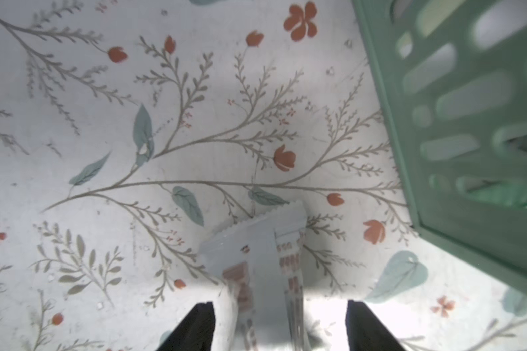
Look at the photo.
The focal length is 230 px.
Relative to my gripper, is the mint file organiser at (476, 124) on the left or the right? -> right
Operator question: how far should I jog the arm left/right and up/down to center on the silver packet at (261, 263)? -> left 0.2 inches, up 0.8 inches
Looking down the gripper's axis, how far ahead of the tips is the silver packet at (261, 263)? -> 0.3 inches
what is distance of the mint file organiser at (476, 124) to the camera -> 2.4 inches
